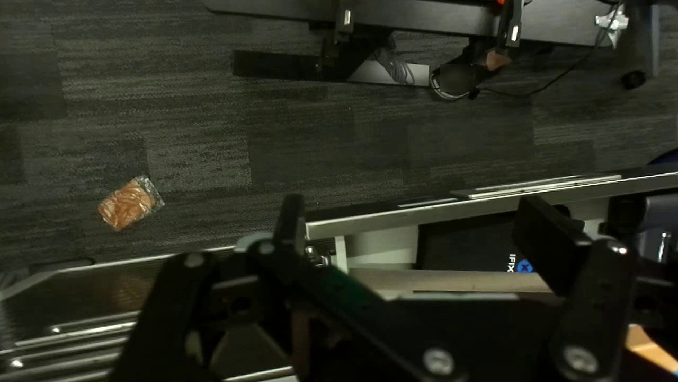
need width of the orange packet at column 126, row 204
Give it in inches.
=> 4.7in
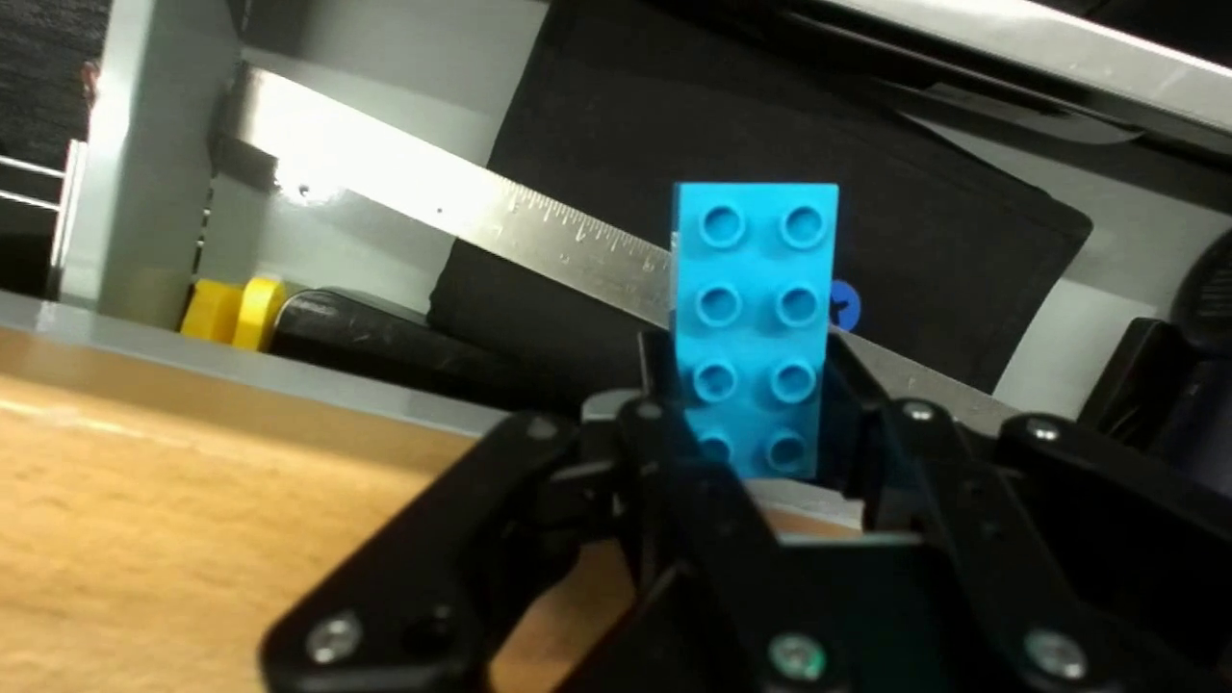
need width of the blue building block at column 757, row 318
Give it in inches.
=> 1.3in
